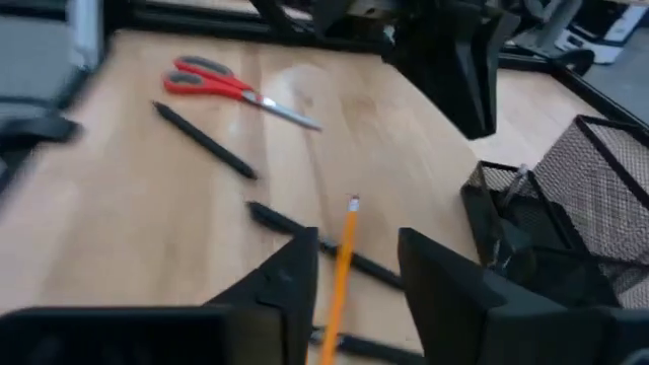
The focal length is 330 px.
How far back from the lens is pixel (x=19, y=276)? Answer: 0.195 metres, roughly.
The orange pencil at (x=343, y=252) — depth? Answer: 0.243 metres.
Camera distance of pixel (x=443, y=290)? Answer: Roughly 0.074 metres.
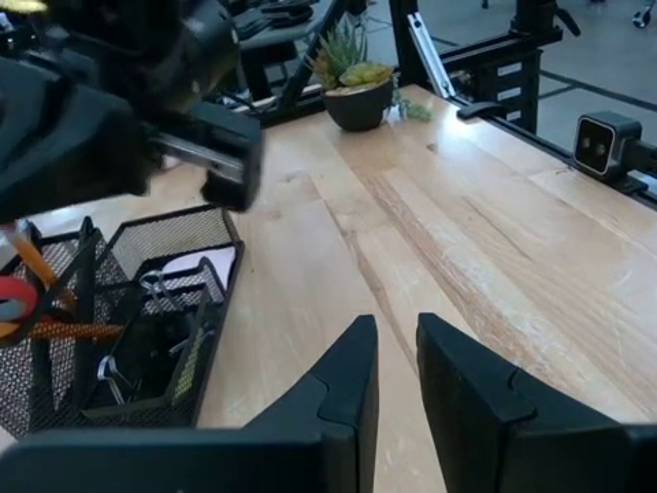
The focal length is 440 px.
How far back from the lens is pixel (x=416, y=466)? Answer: 0.221 metres, roughly.
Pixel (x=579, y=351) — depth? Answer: 0.252 metres.
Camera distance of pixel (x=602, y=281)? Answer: Roughly 0.291 metres.
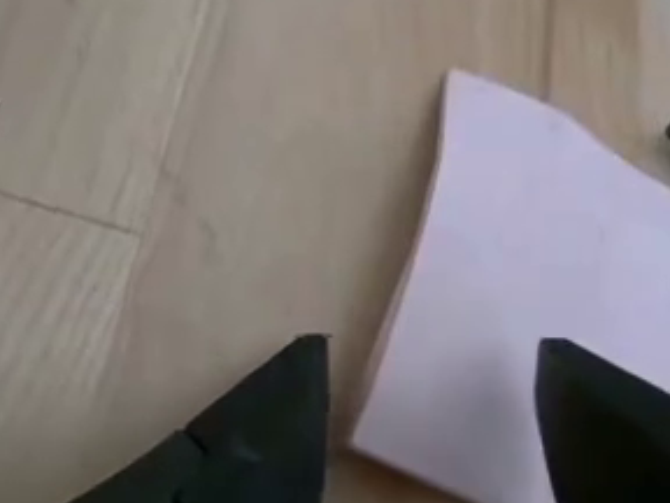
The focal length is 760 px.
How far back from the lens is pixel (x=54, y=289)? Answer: 0.095 metres, roughly.
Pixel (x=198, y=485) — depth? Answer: 0.065 metres.
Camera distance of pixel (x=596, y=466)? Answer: Roughly 0.084 metres.
